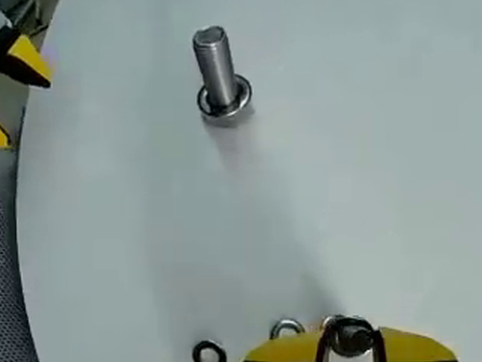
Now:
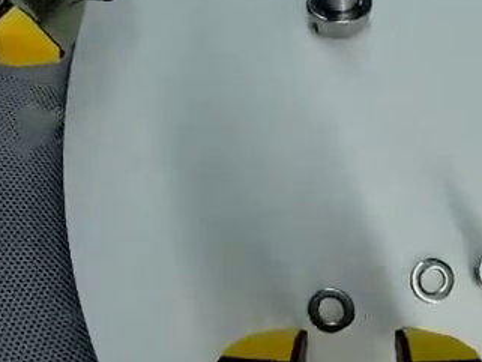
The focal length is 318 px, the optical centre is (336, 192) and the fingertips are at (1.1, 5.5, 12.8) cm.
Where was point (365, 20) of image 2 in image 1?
[248, 108]
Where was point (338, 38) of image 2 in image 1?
[226, 127]
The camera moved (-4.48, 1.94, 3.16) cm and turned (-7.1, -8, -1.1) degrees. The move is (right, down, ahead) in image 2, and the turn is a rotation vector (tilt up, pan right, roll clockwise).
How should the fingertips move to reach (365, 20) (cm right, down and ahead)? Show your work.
Same point in image 1: (248, 108)
Lens distortion: too large to triangulate
Estimated depth ≈ 15.6 cm
Right of the camera ≈ 1.6 cm
Down from the camera ≈ -9.4 cm
Offset = (right, down, depth) - fingertips = (1.6, -9.4, 15.6) - (1.1, 5.5, 12.8) = (0.5, -14.9, 2.8) cm
Would closing now pinch that exact spot? no
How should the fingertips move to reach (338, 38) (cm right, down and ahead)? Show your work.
Same point in image 1: (226, 127)
Lens distortion: too large to triangulate
Estimated depth ≈ 16.7 cm
Right of the camera ≈ 0.1 cm
Down from the camera ≈ -8.8 cm
Offset = (right, down, depth) - fingertips = (0.1, -8.8, 16.7) - (1.1, 5.5, 12.8) = (-1.0, -14.3, 3.9) cm
Would closing now pinch that exact spot? no
